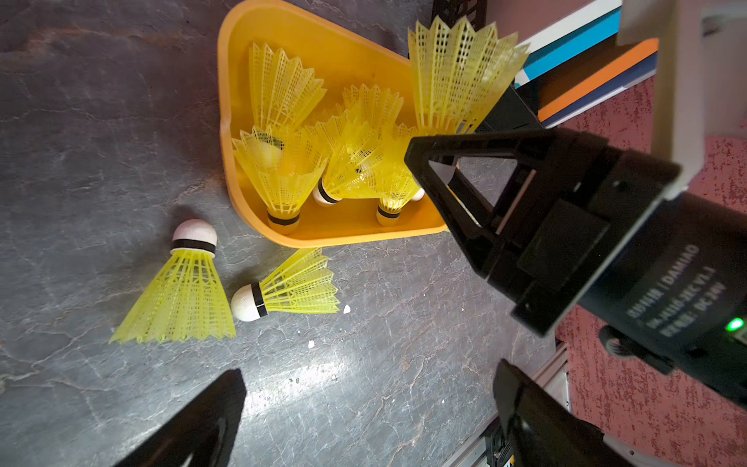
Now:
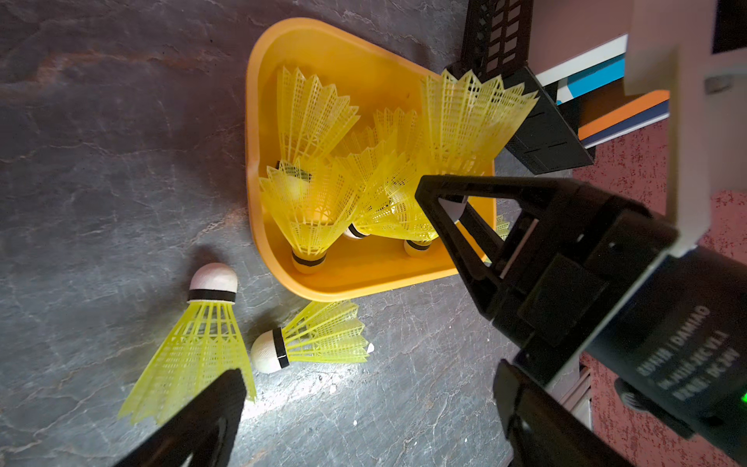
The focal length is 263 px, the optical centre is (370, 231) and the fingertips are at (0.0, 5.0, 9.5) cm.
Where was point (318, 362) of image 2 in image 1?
[295, 312]
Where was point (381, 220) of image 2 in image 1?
[351, 186]
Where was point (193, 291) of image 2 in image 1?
[176, 241]
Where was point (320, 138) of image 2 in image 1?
[289, 107]
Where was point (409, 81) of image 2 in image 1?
[375, 61]
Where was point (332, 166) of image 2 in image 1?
[301, 133]
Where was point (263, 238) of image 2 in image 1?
[239, 195]
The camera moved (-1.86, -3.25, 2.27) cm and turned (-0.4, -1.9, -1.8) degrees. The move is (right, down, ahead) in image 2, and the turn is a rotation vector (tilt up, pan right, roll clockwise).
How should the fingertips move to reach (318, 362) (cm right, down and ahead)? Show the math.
Same point in image 1: (295, 312)
Lens distortion: small
Without the rotation = (295, 312) rotated by (0.4, 1.9, 1.8) degrees = (302, 307)
Disparity in y = 307 − 362 = -55 px
Pixels from centre = 307 − 231 = 76 px
Depth = (focal length × move down − pixels from centre × move ahead) ÷ disparity = (263 × (-3.25) − 76 × 2.27) ÷ (-55) = (-854.75 − 172.52) ÷ (-55) = -1027.27 ÷ (-55) = 18.7 cm
Right of the camera ≈ -3.6 cm
Down from the camera ≈ 8.7 cm
From the fingertips = (right, down, depth) − fingertips = (-3.6, 8.7, 18.7) − (0.0, 5.0, 9.5) = (-3.6, 3.7, 9.2) cm
Is that point where the fingertips would close? no
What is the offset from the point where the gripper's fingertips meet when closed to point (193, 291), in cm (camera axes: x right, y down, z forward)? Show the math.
Same point in image 1: (176, 241)
Lens distortion: small
Without the rotation = (176, 241) rotated by (0.4, 1.9, 1.8) degrees = (189, 233)
Disparity in y = 233 − 291 = -58 px
Pixels from centre = 233 − 231 = 2 px
Depth = (focal length × move down − pixels from centre × move ahead) ÷ disparity = (263 × (-3.25) − 2 × 2.27) ÷ (-58) = (-854.75 − 4.54) ÷ (-58) = -859.29 ÷ (-58) = 14.8 cm
Right of the camera ≈ -9.9 cm
Down from the camera ≈ 3.2 cm
From the fingertips = (right, down, depth) − fingertips = (-9.9, 3.2, 14.8) − (0.0, 5.0, 9.5) = (-9.9, -1.8, 5.3) cm
Is that point where the fingertips would close? no
